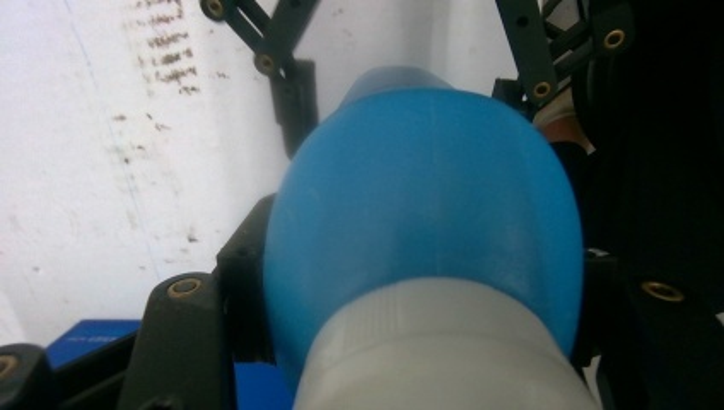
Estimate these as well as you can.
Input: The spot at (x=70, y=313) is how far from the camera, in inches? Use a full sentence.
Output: From the viewpoint of this photo, the spot at (x=70, y=313) is 13.3 in away.
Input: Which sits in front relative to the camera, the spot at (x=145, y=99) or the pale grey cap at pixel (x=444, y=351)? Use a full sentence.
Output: Of the spot at (x=145, y=99) and the pale grey cap at pixel (x=444, y=351), the lower depth value goes to the pale grey cap at pixel (x=444, y=351).
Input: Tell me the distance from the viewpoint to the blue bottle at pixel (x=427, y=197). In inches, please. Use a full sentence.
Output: Relative to the camera, the blue bottle at pixel (x=427, y=197) sits at a depth of 2.6 in.
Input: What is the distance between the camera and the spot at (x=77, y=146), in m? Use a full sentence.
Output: Measured from the camera, the spot at (x=77, y=146) is 0.275 m away.
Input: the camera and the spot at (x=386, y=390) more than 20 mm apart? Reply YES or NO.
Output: YES
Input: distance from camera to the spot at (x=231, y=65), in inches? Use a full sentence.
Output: The spot at (x=231, y=65) appears at a camera distance of 9.6 in.
